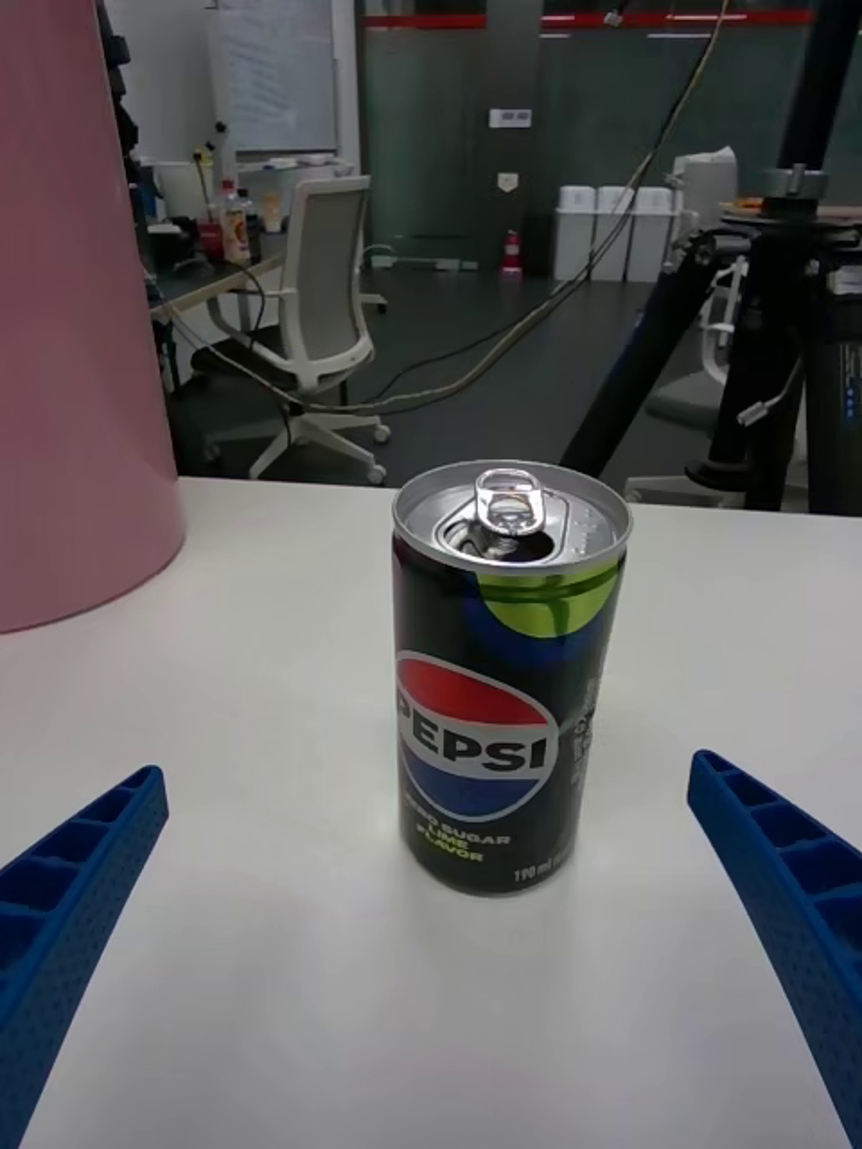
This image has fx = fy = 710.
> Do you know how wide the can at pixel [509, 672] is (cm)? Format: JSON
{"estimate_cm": 4.7}
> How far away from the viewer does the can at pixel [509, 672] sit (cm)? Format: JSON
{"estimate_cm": 14.6}
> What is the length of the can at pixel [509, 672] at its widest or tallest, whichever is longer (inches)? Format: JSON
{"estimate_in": 4.4}
